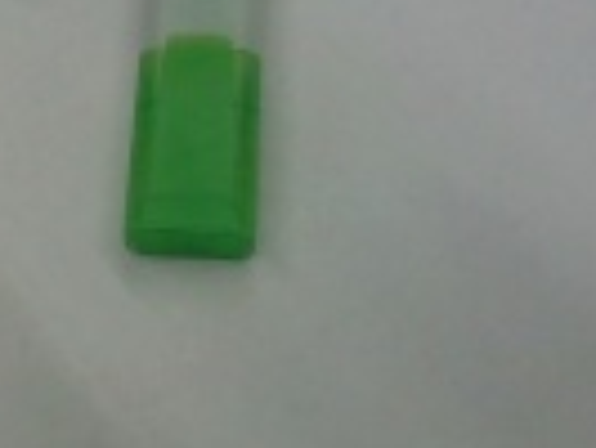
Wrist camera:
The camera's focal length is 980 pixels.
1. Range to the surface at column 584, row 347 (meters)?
0.18 m.
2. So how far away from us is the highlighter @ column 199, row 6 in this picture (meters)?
0.19 m.
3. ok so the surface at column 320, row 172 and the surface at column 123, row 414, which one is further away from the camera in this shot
The surface at column 320, row 172.
